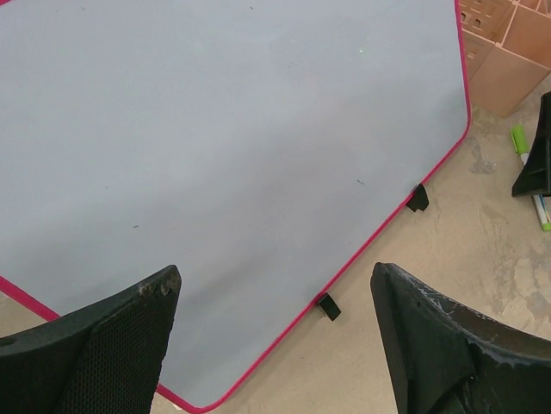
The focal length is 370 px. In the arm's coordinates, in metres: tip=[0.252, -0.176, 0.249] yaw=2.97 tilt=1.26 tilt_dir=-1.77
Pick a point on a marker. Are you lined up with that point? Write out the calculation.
Marker: pixel (518, 133)
Going straight down, the gripper lands at: (277, 331)
Error right in the image ≈ 0.300 m
Error up in the image ≈ 0.246 m
Image right, in the arm's axes = (cos(yaw), sin(yaw)) = (cos(2.97), sin(2.97)) = (-0.985, 0.171)
Image up, in the arm's axes = (-sin(yaw), cos(yaw)) = (-0.171, -0.985)
Move = error right × image right + error up × image up = 0.300 × (-0.985, 0.171) + 0.246 × (-0.171, -0.985) = (-0.338, -0.191) m
Target = tip + move = (0.252, -0.176) + (-0.338, -0.191) = (-0.086, -0.367) m
Length of the move = √((-0.338)² + (-0.191)²) = 0.388 m
Lined up (within 0.02 m)? 0.388 ≥ 0.02, so no
